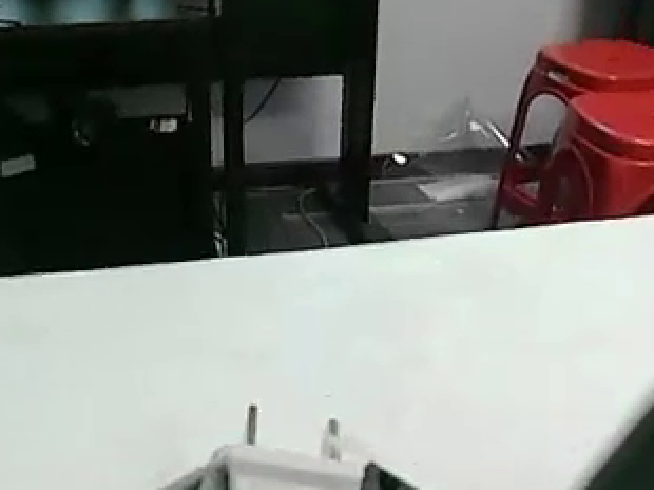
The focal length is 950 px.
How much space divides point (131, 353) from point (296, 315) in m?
0.078

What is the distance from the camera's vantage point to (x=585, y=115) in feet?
5.274

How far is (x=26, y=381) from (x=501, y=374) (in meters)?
0.198

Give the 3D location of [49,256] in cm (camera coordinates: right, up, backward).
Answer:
(-42.4, -1.8, -144.8)

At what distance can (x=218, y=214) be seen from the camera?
1.576 metres

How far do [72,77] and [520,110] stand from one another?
0.938 metres

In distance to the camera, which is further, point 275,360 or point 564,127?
point 564,127

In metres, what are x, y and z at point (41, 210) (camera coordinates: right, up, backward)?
(-0.432, 0.052, -1.436)

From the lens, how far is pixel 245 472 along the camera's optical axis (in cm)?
11.6

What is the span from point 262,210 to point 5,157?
2.259 feet

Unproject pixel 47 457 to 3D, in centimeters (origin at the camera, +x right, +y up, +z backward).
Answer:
(-10.3, -7.8, -34.7)

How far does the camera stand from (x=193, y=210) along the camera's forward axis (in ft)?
4.914

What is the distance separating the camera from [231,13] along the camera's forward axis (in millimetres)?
1225

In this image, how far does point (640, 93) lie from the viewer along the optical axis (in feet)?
5.603

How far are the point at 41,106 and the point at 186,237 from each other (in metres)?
0.294

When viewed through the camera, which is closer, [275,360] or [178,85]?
[275,360]

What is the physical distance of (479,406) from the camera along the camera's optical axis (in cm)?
37.7

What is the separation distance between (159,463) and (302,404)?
0.064 meters

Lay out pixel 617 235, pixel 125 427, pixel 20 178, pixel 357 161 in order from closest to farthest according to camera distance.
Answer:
pixel 125 427
pixel 617 235
pixel 20 178
pixel 357 161

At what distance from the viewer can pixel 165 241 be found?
4.916 ft

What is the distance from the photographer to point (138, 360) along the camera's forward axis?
1.330ft

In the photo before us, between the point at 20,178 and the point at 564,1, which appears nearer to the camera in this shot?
the point at 20,178

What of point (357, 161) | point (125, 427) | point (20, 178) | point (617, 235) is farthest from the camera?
point (357, 161)
